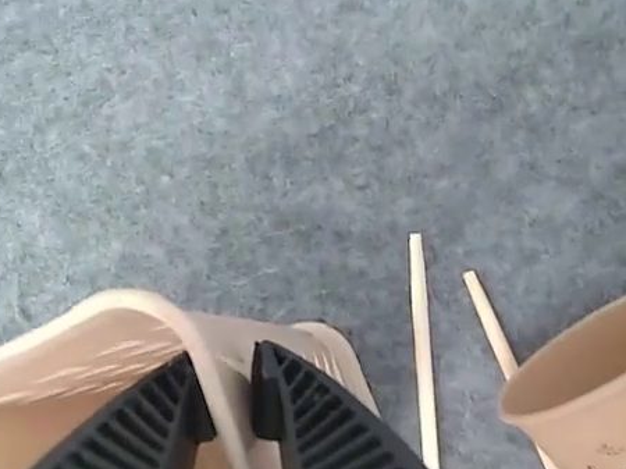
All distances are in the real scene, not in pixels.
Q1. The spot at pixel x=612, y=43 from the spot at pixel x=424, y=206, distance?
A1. My estimate is 9.2 centimetres.

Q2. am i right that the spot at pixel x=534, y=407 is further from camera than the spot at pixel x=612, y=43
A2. No.

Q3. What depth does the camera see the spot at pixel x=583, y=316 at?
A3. 23.5 centimetres.

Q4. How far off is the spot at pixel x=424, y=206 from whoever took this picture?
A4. Around 25.4 centimetres.

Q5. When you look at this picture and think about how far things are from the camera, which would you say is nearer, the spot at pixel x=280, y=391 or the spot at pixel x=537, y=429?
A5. the spot at pixel x=280, y=391

